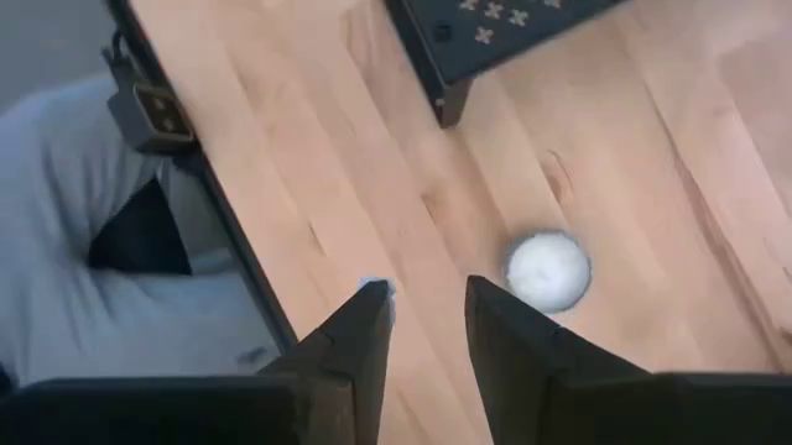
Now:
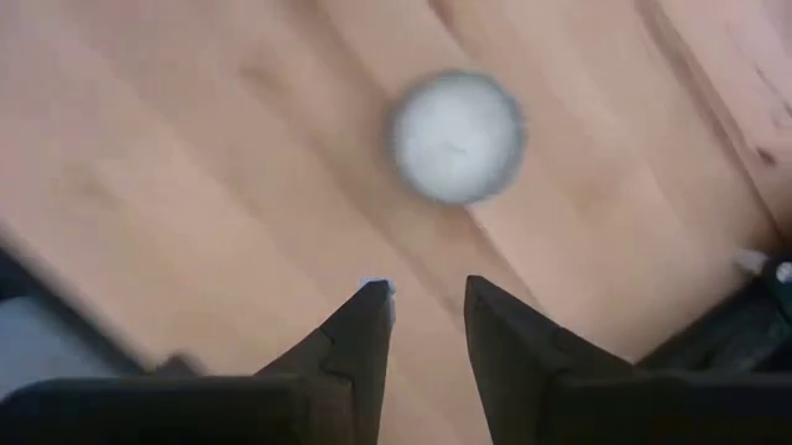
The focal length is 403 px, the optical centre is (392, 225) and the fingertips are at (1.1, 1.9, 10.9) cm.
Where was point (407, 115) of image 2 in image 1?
[519, 251]
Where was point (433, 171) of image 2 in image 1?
[526, 287]
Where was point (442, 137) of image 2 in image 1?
[537, 267]
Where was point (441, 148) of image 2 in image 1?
[534, 274]
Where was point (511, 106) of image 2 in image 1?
[587, 260]
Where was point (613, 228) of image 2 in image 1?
[652, 358]
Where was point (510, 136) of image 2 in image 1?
[582, 278]
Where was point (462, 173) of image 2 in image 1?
[544, 293]
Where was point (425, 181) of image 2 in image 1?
[519, 292]
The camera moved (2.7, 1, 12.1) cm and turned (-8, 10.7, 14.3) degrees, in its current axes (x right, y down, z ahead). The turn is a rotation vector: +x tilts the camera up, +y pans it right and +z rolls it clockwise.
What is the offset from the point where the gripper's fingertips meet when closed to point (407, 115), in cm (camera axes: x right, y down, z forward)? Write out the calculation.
In image 1: (519, 251)
Lens distortion: small
With the camera's turn undone = (519, 251) rotated by (8, -10.7, -14.3) degrees = (437, 173)
Disparity in y = 173 - 115 = 58 px
Pixels from centre = 173 - 225 = -52 px
Depth = (focal length * move down - pixels from centre * move ahead) / disparity = (403 * 1 - (-52) * 12.1) / 58 = (403 - (-629.2)) / 58 = 1032.2 / 58 = 17.8 cm
Right of the camera = (x - centre x) * depth / focal length = (407 - 392) * 17.8 / 403 = 0.7 cm
Down from the camera = (y - centre y) * depth / focal length = (115 - 225) * 17.8 / 403 = -4.9 cm
From the fingertips = (right, down, depth) - fingertips = (0.7, -4.9, 17.8) - (1.1, 1.9, 10.9) = (-0.4, -6.8, 6.9) cm
Between the fingers? no
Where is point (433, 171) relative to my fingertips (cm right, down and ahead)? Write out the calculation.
In image 1: (526, 287)
Lens distortion: small
With the camera's turn undone = (526, 287) rotated by (8, -10.7, -14.3) degrees = (450, 205)
Disparity in y = 205 - 171 = 34 px
Pixels from centre = 205 - 225 = -20 px
Depth = (focal length * move down - pixels from centre * move ahead) / disparity = (403 * 1 - (-20) * 12.1) / 34 = (403 - (-242)) / 34 = 645 / 34 = 19.0 cm
Right of the camera = (x - centre x) * depth / focal length = (433 - 392) * 19.0 / 403 = 1.9 cm
Down from the camera = (y - centre y) * depth / focal length = (171 - 225) * 19.0 / 403 = -2.5 cm
From the fingertips = (right, down, depth) - fingertips = (1.9, -2.5, 19.0) - (1.1, 1.9, 10.9) = (0.8, -4.4, 8.1) cm
Between the fingers? no
